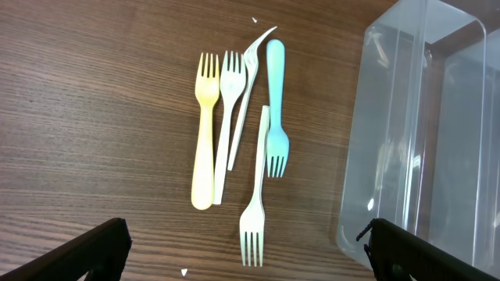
Distance from the end of the fingers to the blue fork at (278, 143), please. Use m.
0.184 m.
So how far away from us is the white fork at (252, 218) in this picture? Use m.
0.263 m.
Left or right: which way must the jaws travel to line up with the container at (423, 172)?
Right.
Operator check: the yellow fork at (207, 78) left or right of TCP?
Left.
Verify: TCP axis passes within 0.03 m of the blue handle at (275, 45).
Nope.
How far does the white fork at (252, 218) sit to either side of the jaws? Use m.
0.003 m right.
